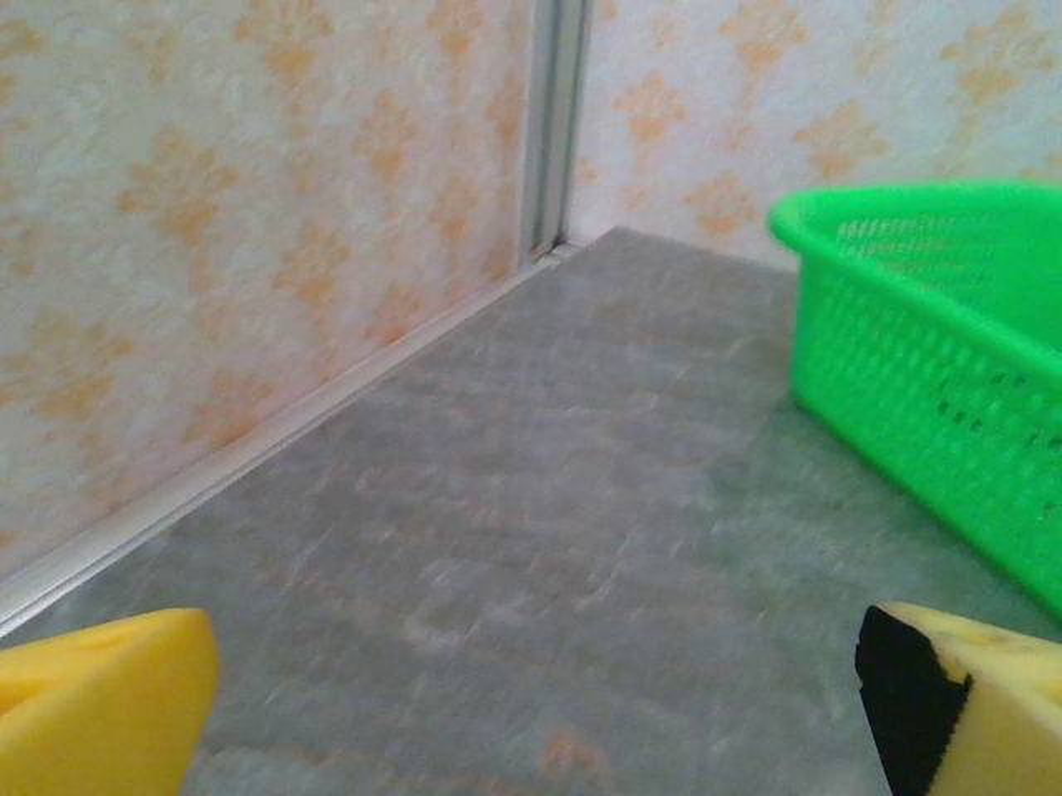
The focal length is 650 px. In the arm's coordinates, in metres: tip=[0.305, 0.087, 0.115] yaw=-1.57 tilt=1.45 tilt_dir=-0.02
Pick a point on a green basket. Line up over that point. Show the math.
Green basket: pixel (926, 349)
Going straight down, the gripper lands: below the picture
Offset right in the picture: about 0.153 m
Offset up in the picture: about 0.159 m
Picture right, in the arm's axes = (cos(yaw), sin(yaw)) = (cos(-1.57), sin(-1.57)) = (0.001, -1.000)
Picture up, in the arm's axes = (-sin(yaw), cos(yaw)) = (1.000, 0.001)
Move = offset right * picture right + offset up * picture up = 0.153 * (0.001, -1.000) + 0.159 * (1.000, 0.001) = (0.159, -0.153) m
New position = tip + move = (0.305, 0.087) + (0.159, -0.153) = (0.464, -0.066) m
Distance to move = sqrt(0.159^2 + (-0.153)^2) = 0.221 m
Lined up to begin with (within 0.02 m)? 0.221 >= 0.02, so no
